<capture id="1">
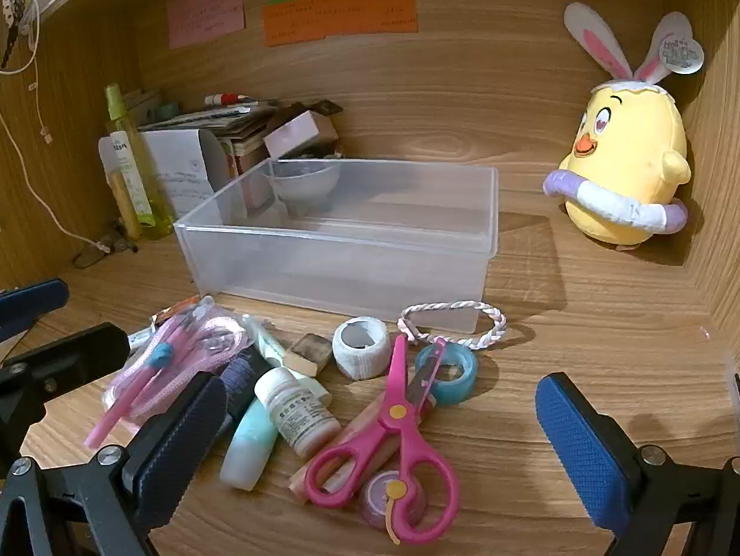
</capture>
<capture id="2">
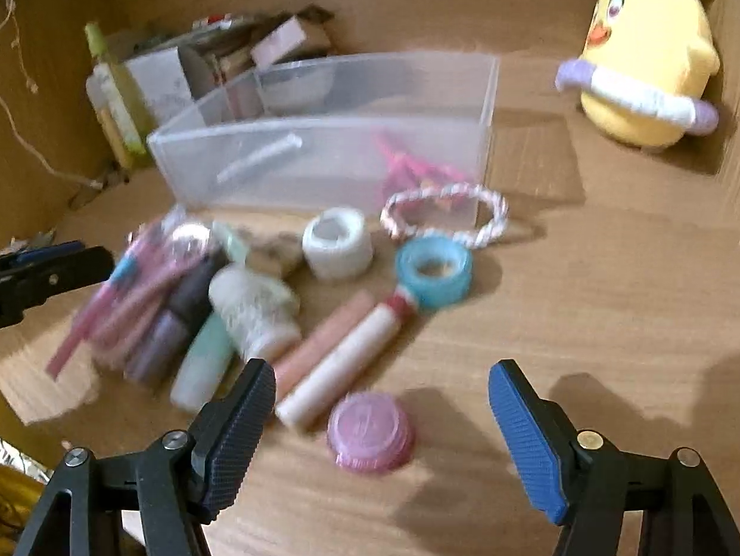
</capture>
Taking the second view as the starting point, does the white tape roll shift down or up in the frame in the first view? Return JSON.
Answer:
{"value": "down"}
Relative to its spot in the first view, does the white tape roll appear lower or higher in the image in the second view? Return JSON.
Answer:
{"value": "higher"}
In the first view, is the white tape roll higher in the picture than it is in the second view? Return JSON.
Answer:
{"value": "no"}
